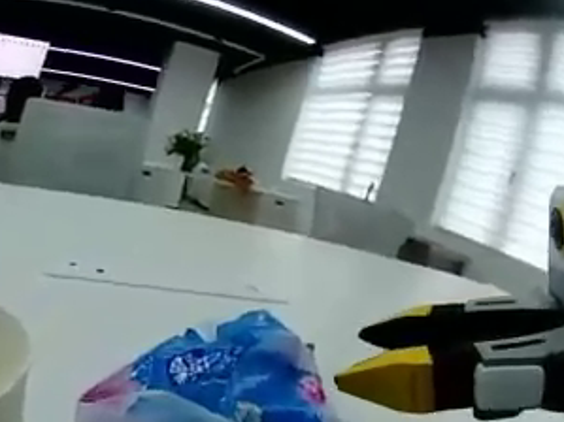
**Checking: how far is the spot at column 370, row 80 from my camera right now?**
roughly 391 centimeters

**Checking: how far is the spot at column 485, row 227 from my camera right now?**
roughly 246 centimeters

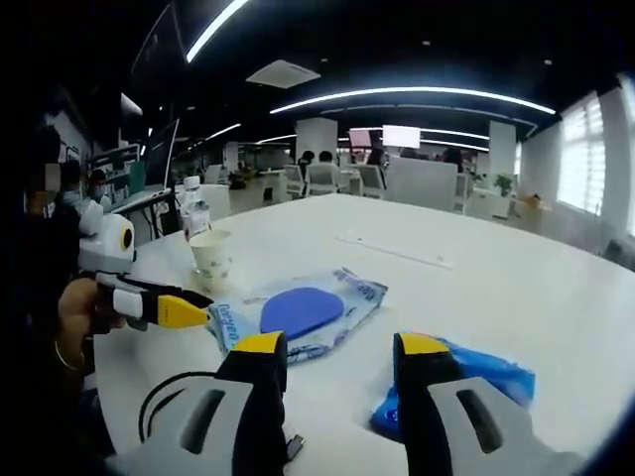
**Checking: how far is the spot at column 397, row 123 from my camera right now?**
roughly 453 centimeters

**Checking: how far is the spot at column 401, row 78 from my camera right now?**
roughly 287 centimeters

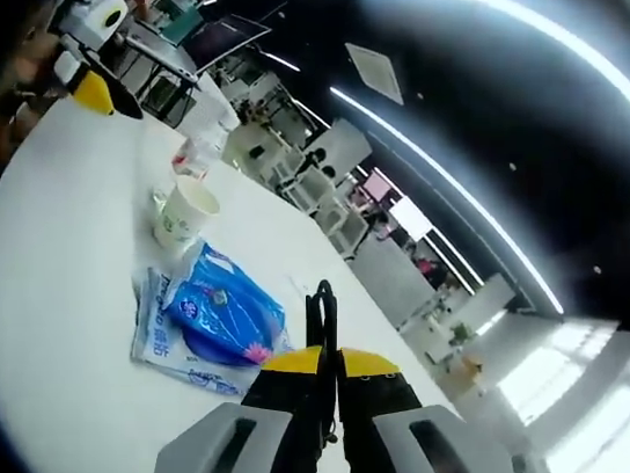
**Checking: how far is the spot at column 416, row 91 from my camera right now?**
roughly 274 centimeters

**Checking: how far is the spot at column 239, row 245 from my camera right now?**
roughly 44 centimeters

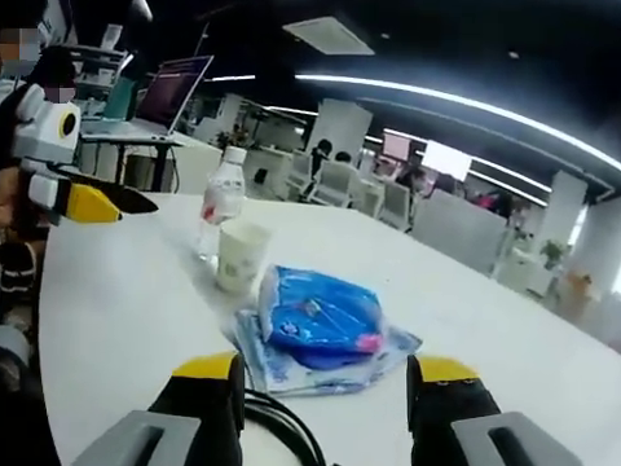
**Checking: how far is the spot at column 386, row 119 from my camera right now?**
roughly 484 centimeters

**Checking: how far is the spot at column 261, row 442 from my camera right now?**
roughly 17 centimeters

